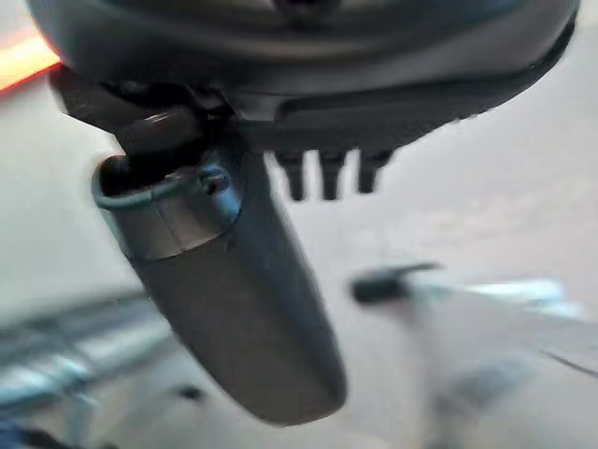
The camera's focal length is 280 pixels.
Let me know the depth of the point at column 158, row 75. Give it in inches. 2in
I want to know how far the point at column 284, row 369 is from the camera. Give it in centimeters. 6cm
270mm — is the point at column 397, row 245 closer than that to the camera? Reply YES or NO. NO
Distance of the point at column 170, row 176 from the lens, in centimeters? 5cm
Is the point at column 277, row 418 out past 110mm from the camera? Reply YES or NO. NO
